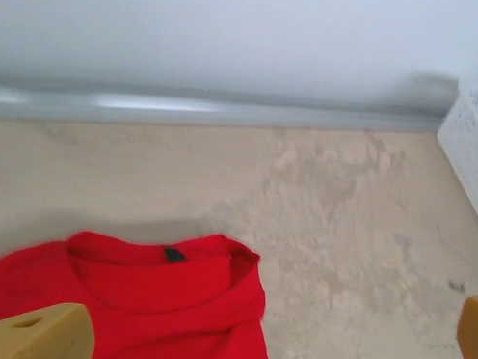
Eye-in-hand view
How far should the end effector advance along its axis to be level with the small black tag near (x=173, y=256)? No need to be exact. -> Close to 19 cm.
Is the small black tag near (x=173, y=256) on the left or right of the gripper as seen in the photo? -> I'm going with left.
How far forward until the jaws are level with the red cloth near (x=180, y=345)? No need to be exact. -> Approx. 14 cm.
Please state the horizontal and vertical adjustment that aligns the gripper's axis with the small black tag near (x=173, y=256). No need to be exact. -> Go 8 cm left and 12 cm down.
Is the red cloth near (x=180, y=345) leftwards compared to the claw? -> Yes.
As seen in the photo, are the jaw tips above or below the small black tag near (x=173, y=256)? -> The jaw tips appear below the small black tag near (x=173, y=256) in the photo.
